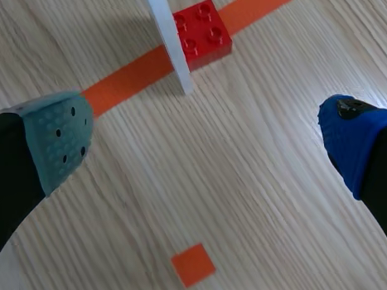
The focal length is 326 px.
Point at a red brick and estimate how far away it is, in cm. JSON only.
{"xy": [201, 33], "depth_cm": 19.1}
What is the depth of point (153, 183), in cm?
19.6
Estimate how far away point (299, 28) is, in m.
0.213
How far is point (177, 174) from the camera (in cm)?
19.7
